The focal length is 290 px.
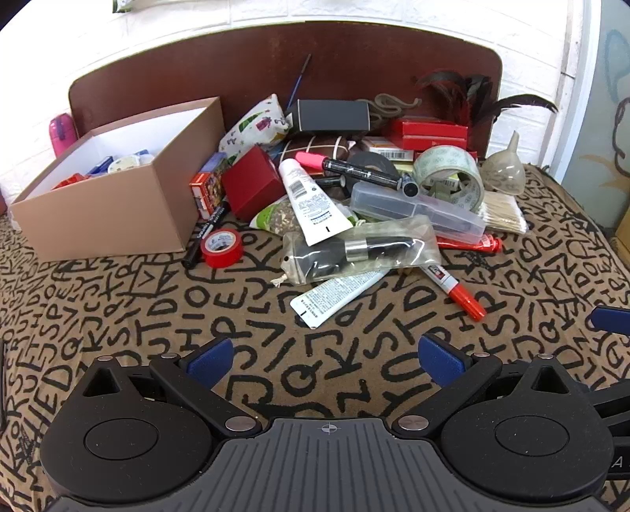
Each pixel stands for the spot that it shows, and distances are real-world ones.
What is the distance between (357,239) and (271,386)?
15.9cm

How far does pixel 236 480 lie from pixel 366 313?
23.2 centimetres

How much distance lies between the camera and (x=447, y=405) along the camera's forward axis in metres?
0.065

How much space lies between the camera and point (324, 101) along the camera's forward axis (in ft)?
1.148

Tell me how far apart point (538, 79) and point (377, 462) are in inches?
29.67

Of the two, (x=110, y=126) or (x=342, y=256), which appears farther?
(x=110, y=126)

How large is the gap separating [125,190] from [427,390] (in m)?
0.350

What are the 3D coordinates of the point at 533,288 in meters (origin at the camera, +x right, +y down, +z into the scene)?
(0.248, 0.025, 0.290)

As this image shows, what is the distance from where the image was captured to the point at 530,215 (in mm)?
372

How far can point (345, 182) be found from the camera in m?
0.351

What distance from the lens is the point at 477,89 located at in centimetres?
37.0

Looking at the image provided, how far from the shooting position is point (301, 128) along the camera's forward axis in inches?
13.80

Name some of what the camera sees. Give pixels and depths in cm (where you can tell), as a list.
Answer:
- red-capped marker [456, 291]: 26.9 cm
- pink bottle [62, 132]
- bagged black brush [362, 248]: 28.2 cm
- clear tape roll [453, 173]
- brown board [354, 59]: 40.3 cm
- tan cardboard box [118, 197]: 25.9 cm

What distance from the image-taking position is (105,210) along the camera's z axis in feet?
0.883

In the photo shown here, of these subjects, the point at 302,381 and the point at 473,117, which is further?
the point at 473,117

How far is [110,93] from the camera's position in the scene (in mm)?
381

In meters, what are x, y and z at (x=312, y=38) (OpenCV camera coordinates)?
(-0.024, -0.374, 0.375)

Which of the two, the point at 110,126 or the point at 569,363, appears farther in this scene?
the point at 110,126
